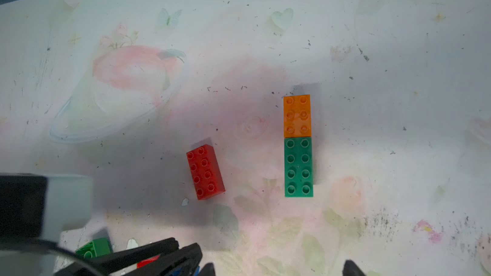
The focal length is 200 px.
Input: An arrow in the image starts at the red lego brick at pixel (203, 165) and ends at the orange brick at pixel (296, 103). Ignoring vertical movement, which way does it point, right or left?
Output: right
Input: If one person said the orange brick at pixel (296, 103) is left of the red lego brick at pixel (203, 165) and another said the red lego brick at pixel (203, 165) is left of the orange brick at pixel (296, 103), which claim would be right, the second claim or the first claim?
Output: the second claim
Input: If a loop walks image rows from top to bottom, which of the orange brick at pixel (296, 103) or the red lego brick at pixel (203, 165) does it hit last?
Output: the red lego brick
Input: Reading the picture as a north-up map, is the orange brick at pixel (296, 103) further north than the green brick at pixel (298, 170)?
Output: yes
